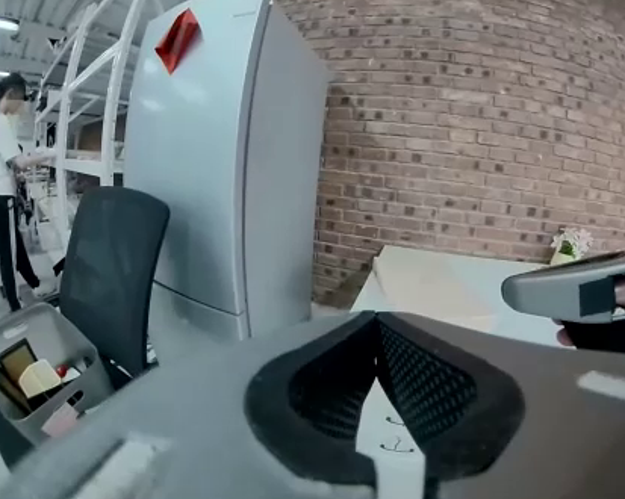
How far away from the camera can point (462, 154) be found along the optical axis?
73.5 cm

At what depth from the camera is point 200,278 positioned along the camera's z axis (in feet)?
2.008

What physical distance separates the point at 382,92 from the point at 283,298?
3.033 ft

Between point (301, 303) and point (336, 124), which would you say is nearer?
point (336, 124)

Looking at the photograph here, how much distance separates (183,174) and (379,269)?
1.828ft

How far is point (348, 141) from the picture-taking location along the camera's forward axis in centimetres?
91.3

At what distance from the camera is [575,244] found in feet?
1.715

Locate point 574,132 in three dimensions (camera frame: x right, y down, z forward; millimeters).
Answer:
(1087, -452, 477)

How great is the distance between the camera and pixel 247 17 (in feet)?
1.177

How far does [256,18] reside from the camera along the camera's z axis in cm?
35.5

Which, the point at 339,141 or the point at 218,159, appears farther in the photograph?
the point at 339,141

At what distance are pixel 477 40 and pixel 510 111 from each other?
0.357m

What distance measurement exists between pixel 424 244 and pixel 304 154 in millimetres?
625

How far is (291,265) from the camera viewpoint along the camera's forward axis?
87.5 cm

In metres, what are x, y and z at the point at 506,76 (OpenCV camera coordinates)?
(0.770, -0.697, 0.541)

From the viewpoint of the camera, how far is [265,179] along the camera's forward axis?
1.988 feet

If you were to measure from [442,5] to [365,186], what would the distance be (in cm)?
94.1

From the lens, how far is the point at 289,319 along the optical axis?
3.095 feet

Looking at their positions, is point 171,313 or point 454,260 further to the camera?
point 454,260

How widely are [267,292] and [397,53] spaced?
1.076 m

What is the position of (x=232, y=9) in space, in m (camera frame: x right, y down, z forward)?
(-0.231, -0.537, 0.363)
